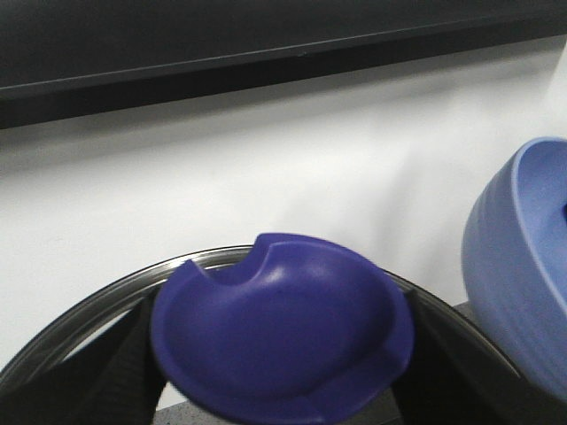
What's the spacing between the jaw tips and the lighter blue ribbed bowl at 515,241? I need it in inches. Close to 4.5 inches.
